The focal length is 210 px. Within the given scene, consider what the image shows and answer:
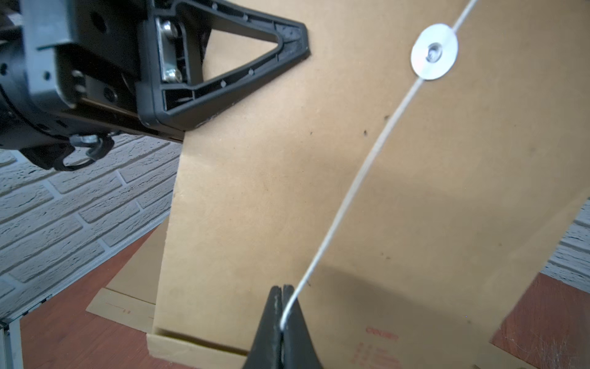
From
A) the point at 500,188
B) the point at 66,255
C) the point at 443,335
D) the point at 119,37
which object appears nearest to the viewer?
the point at 119,37

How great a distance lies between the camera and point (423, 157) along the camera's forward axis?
120mm

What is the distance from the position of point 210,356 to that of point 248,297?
0.171 feet

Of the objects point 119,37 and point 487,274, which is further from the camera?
point 487,274

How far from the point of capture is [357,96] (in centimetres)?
11.4

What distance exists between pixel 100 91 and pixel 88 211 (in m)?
0.57

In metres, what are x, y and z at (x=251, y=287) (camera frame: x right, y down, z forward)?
(-0.024, 0.071, 0.148)

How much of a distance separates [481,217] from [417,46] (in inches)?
3.94

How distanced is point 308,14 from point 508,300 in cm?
20.6

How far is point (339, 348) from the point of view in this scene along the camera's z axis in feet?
0.50

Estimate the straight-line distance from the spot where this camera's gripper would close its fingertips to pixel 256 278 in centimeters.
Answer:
5.7

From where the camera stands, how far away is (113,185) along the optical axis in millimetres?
517

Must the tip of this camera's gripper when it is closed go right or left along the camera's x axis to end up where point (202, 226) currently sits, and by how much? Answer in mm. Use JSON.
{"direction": "left", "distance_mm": 55}

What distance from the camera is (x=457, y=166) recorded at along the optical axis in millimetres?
119

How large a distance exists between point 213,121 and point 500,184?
0.17 meters

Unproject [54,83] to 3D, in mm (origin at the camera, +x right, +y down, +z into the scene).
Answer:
(-85, -34, 76)

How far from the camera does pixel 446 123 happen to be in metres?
0.11

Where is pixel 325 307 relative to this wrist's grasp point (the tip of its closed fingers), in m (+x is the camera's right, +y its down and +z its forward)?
(0.028, 0.033, 0.052)

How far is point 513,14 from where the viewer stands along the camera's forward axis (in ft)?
0.33

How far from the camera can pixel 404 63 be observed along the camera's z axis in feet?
0.36

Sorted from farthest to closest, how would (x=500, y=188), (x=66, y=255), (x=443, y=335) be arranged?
(x=66, y=255) → (x=443, y=335) → (x=500, y=188)

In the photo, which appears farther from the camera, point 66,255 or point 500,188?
point 66,255

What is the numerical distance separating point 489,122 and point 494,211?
5.0 cm

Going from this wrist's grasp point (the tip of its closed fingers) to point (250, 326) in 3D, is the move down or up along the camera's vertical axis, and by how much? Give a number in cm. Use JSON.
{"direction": "down", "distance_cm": 5.1}

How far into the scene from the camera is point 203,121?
12.1 cm

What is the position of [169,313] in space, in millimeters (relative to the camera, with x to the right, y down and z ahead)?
(-84, 91, 152)
